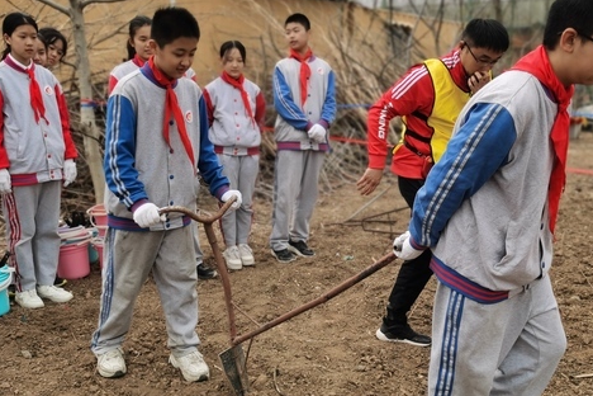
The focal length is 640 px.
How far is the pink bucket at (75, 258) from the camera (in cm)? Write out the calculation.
Edges: (74, 242), (74, 280)
True span ~ 27.1 cm
Apparent span = 280 - 242 = 38 px
Depth = focal length * true span / apparent span = 640 * 27.1 / 38 = 456.4 cm
